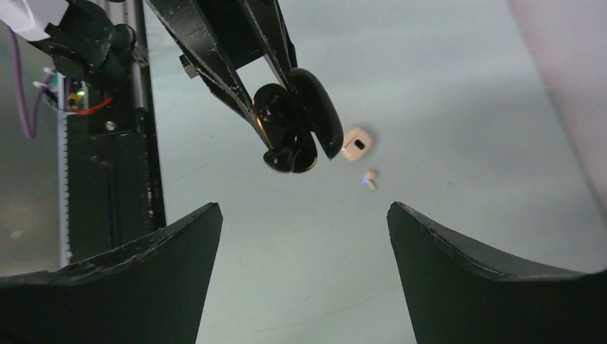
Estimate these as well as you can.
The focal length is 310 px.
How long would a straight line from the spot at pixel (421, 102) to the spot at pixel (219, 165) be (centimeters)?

36.7 cm

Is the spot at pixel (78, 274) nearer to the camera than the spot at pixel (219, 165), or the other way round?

the spot at pixel (78, 274)

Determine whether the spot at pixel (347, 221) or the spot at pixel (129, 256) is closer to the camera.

the spot at pixel (129, 256)

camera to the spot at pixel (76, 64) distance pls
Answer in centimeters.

39.1 cm

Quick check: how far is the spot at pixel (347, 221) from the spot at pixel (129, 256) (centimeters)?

42.0 cm

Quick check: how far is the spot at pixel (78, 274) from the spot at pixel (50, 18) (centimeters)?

42.5 cm

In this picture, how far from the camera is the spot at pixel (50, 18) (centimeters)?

34.8 cm

